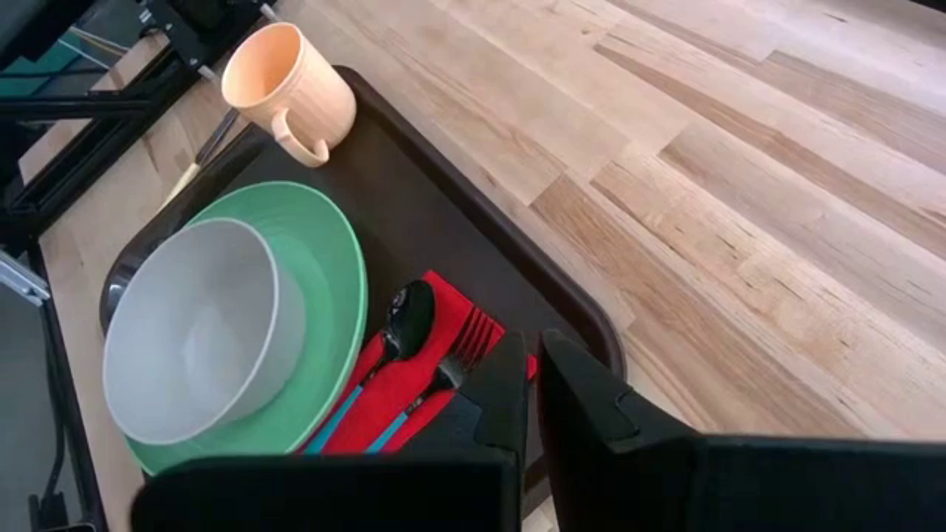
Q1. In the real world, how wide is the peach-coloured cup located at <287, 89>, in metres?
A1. 0.078

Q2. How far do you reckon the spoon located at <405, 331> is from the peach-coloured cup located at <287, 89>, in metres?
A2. 0.219

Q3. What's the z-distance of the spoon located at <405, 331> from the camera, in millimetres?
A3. 341

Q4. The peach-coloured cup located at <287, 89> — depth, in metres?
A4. 0.384

